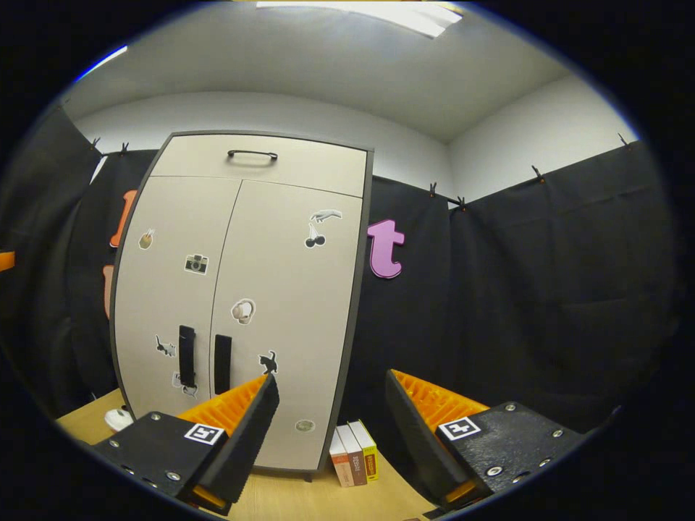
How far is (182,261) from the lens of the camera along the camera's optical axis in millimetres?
344

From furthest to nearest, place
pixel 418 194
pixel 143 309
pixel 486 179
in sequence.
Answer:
1. pixel 486 179
2. pixel 418 194
3. pixel 143 309

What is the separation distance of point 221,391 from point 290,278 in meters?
0.270

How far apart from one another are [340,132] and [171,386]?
1893mm

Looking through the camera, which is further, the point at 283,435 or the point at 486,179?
the point at 486,179

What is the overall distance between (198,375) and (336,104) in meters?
2.206

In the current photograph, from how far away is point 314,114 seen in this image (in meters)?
1.463

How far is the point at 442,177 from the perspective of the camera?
1.791m

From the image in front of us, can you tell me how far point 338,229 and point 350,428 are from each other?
62.8 centimetres

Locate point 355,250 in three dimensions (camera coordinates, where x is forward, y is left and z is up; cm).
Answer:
(44.3, -1.6, 2.1)

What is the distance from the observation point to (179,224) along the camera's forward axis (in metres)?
0.351

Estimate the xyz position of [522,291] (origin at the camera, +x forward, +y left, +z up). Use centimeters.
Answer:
(66.0, -65.0, -12.4)

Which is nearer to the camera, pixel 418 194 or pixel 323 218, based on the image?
pixel 323 218

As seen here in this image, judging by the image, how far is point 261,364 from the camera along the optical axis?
0.358 meters

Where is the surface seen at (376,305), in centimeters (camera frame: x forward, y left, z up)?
(82.7, -10.7, -18.8)

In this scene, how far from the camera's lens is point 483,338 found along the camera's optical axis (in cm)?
74.9

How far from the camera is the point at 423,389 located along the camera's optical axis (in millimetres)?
111

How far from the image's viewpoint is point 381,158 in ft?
5.172

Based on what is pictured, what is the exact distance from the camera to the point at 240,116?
4.089 ft

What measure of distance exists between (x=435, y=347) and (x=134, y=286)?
105.5 cm

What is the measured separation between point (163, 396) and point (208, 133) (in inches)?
27.39

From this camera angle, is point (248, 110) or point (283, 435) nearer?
point (283, 435)

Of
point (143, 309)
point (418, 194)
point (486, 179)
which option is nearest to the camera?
point (143, 309)
